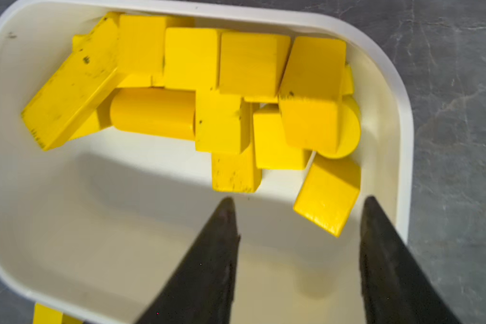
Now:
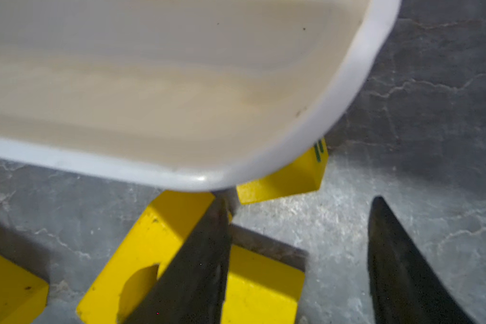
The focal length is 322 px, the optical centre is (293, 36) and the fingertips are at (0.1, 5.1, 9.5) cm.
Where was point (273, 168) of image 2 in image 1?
out of view
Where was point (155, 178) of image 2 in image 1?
out of view
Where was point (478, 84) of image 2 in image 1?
[445, 281]
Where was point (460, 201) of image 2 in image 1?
out of view
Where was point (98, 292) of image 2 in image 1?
out of view
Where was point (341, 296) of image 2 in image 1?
out of view
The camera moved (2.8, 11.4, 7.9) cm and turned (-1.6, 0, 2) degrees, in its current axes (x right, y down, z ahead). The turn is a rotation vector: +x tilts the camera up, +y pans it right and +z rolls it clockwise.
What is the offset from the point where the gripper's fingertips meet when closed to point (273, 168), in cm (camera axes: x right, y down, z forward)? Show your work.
In image 1: out of view, so can't triangulate
Estimated depth ≈ 7.1 cm
Right of the camera ≈ -0.5 cm
Down from the camera ≈ 2.7 cm
Offset = (right, down, depth) - fingertips = (-0.5, 2.7, 7.1) - (0.1, 5.1, 9.5) = (-0.6, -2.4, -2.4) cm
Between the fingers? no
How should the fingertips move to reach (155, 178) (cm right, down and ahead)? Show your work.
In image 1: out of view, so can't triangulate
Estimated depth ≈ 7.5 cm
Right of the camera ≈ -3.2 cm
Down from the camera ≈ 3.1 cm
Offset = (right, down, depth) - fingertips = (-3.2, 3.1, 7.5) - (0.1, 5.1, 9.5) = (-3.3, -2.0, -2.0) cm
Between the fingers? no
